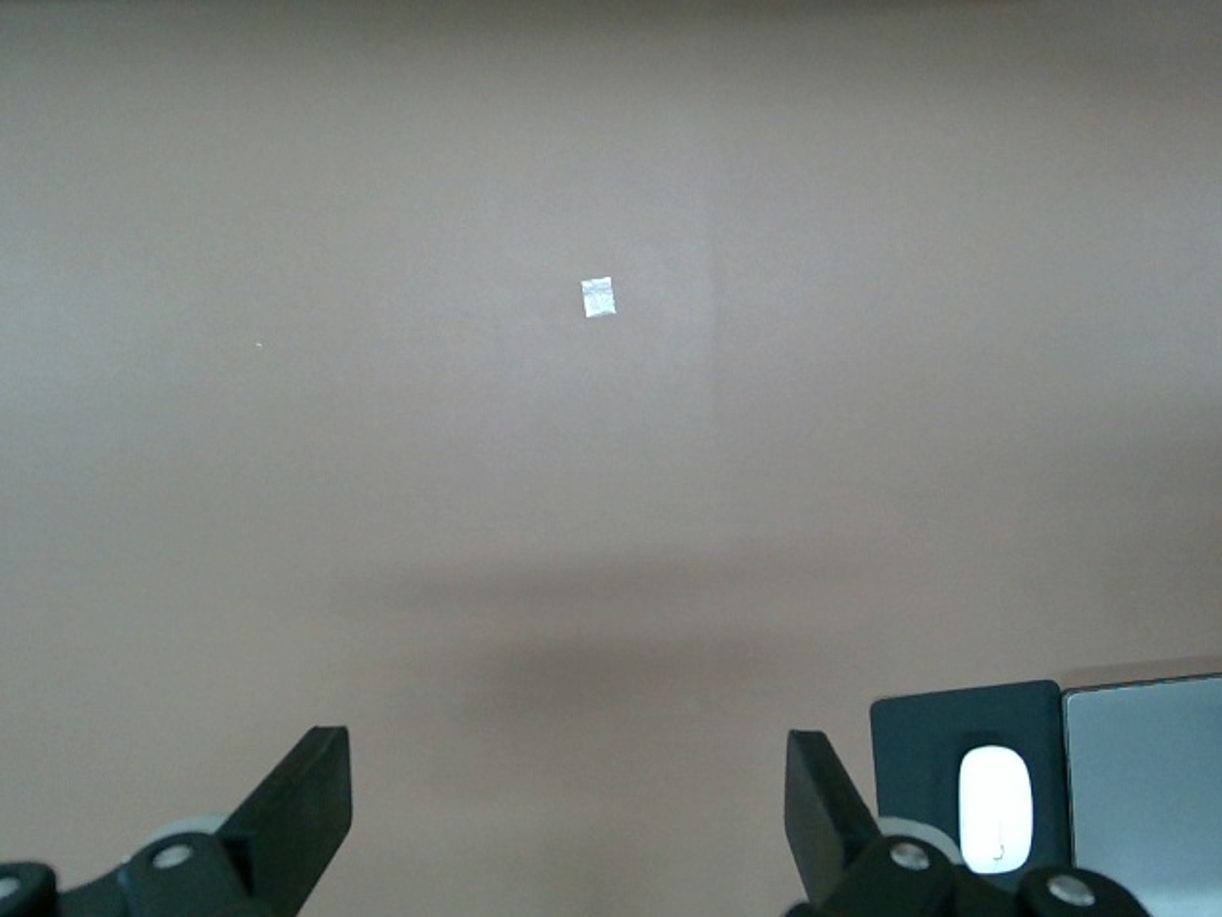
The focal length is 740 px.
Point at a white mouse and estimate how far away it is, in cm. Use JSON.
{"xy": [995, 782], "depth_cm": 61.4}
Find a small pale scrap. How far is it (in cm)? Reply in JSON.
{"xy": [596, 291], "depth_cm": 59.6}
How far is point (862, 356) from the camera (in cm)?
59.9
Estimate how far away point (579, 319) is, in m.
0.598
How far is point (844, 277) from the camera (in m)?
0.593
